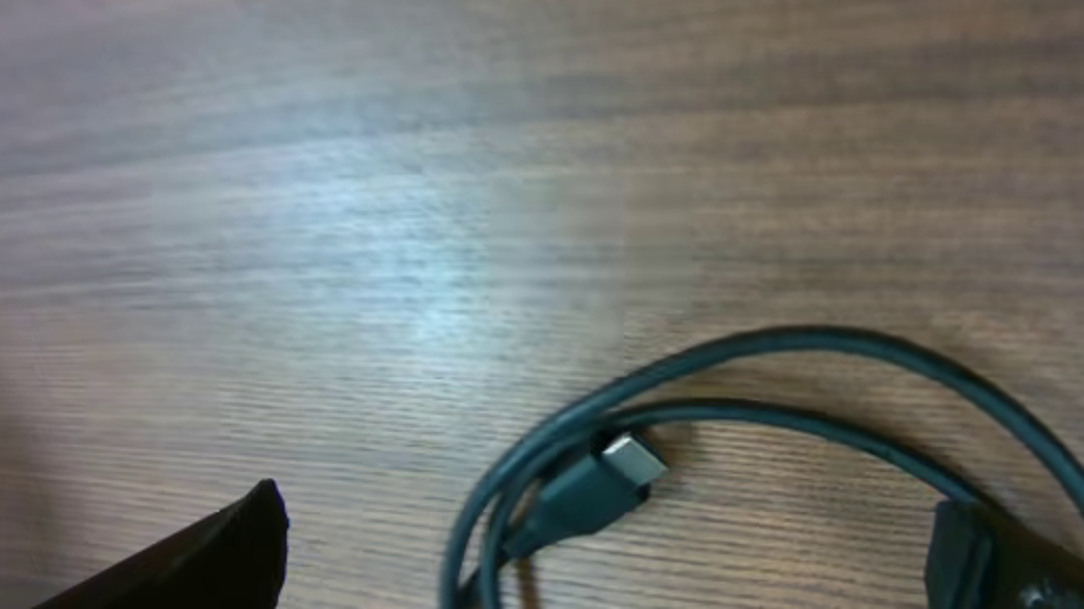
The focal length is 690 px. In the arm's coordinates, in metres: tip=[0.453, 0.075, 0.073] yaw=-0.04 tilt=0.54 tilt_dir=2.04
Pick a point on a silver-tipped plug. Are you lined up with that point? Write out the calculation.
Silver-tipped plug: pixel (631, 460)
Spot straight below the gripper: (710, 432)
Offset right in the picture ≈ -0.017 m
Offset up in the picture ≈ -0.006 m
Picture right, in the arm's axes = (cos(yaw), sin(yaw)) = (cos(-0.04), sin(-0.04)) = (0.999, -0.040)
Picture up, in the arm's axes = (-sin(yaw), cos(yaw)) = (0.040, 0.999)
Move = offset right · picture right + offset up · picture up = -0.017 · (0.999, -0.040) + (-0.006) · (0.040, 0.999) = (-0.017, -0.005) m
Goal = tip + move = (0.453, 0.075) + (-0.017, -0.005) = (0.436, 0.070) m
Length of the move = √((-0.017)² + (-0.005)²) = 0.018 m
Lined up (within 0.02 m)? 0.018 < 0.02, so yes
